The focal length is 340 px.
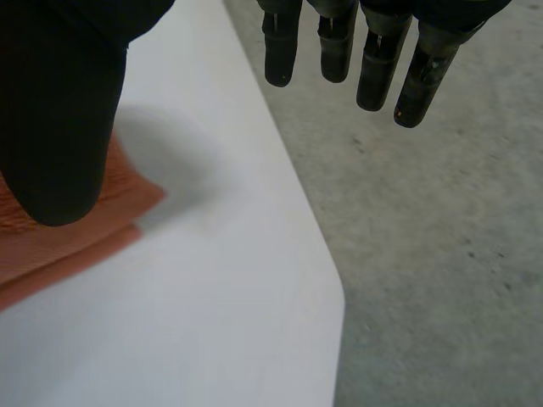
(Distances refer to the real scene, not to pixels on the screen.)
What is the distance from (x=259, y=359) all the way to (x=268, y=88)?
1.318 feet

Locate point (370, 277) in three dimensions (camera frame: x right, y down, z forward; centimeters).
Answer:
(17.4, 13.2, 57.2)

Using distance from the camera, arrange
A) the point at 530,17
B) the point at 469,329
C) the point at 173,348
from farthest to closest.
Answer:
the point at 469,329
the point at 530,17
the point at 173,348

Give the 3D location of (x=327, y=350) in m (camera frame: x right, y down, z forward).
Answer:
(0.074, 0.186, 0.413)

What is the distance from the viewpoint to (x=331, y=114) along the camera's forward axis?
1.698 ft

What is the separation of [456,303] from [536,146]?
265 millimetres

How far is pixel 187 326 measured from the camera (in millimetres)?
219

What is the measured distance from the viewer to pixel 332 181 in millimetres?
546

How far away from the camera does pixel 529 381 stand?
21.25 inches

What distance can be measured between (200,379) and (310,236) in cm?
31.6

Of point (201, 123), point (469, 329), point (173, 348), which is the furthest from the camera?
point (469, 329)

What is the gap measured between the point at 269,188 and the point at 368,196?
19.7 centimetres

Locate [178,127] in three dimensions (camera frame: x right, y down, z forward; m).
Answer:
(-0.078, -0.063, 0.288)

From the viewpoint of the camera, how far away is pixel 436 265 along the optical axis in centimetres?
53.6

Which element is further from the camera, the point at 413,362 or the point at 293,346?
the point at 413,362

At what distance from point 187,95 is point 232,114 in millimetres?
84

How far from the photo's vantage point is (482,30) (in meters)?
0.436

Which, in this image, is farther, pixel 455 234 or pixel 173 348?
pixel 455 234

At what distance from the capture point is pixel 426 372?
0.590m

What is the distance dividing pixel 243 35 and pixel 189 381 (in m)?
0.485

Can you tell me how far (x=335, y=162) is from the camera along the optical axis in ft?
1.759

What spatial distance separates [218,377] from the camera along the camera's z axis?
228 millimetres

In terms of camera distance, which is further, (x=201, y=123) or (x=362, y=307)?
(x=362, y=307)
